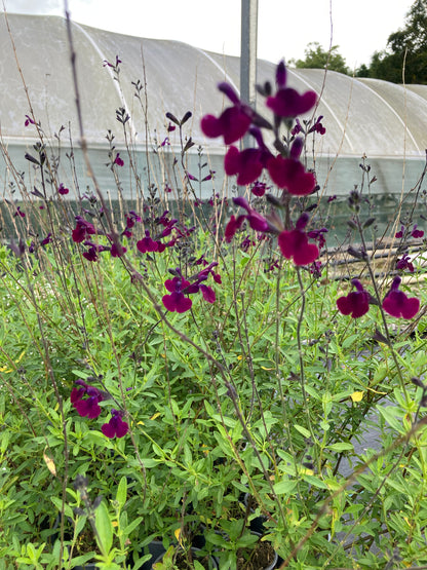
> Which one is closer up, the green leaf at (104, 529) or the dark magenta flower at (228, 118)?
The dark magenta flower, by the look of it.
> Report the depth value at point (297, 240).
It's roughly 33.1 cm from the lens.
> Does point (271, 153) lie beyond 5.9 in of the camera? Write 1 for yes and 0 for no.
1
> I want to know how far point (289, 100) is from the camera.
Point (289, 100) sits about 29.8 cm away.
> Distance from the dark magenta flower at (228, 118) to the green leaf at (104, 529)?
Estimated: 28.7 cm.
